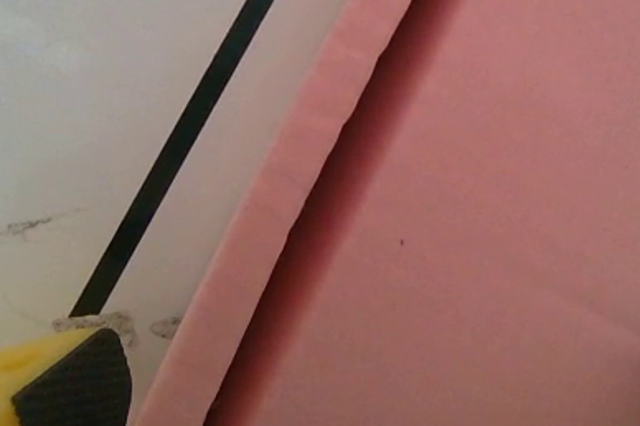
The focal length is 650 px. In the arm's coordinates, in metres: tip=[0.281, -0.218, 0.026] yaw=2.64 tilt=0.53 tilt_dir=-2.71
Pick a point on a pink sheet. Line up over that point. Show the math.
Pink sheet: pixel (625, 146)
Where the gripper would land: (417, 362)
Gap right in the image ≈ 0.036 m
Gap up in the image ≈ 0.030 m
Image right, in the arm's axes = (cos(yaw), sin(yaw)) = (cos(2.64), sin(2.64)) = (-0.877, 0.481)
Image up, in the arm's axes = (-sin(yaw), cos(yaw)) = (-0.481, -0.877)
Move = gap right * image right + gap up * image up = 0.036 * (-0.877, 0.481) + 0.030 * (-0.481, -0.877) = (-0.046, -0.009) m
New position = tip + move = (0.281, -0.218) + (-0.046, -0.009) = (0.235, -0.227) m
Length of the move = sqrt((-0.046)^2 + (-0.009)^2) = 0.047 m
Lined up before the move (within 0.02 m)? 0.047 >= 0.02, so no
